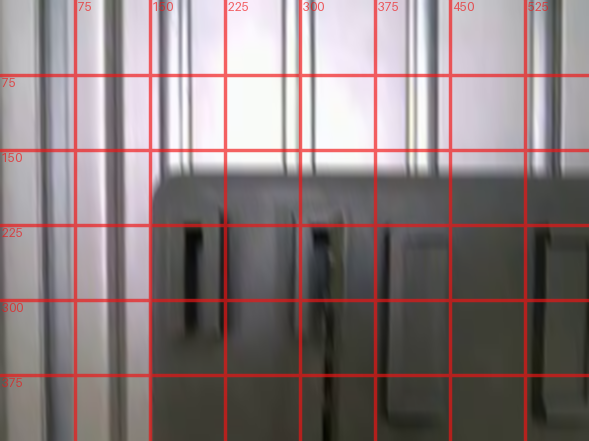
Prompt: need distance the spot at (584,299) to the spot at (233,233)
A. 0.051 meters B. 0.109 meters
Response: B.

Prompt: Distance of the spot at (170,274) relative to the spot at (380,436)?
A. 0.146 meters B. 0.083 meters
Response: B.

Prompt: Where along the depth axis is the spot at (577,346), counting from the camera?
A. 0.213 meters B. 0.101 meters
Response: A.

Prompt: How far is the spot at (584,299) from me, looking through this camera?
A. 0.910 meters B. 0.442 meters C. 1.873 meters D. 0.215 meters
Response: D.

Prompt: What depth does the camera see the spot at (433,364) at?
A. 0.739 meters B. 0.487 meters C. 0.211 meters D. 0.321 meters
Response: C.

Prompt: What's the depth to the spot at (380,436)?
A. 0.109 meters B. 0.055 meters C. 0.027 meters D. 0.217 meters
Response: D.

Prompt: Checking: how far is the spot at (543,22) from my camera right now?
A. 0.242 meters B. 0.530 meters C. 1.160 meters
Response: A.

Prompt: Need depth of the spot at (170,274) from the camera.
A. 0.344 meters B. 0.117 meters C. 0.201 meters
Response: C.

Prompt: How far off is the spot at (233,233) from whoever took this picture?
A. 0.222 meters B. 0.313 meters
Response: A.

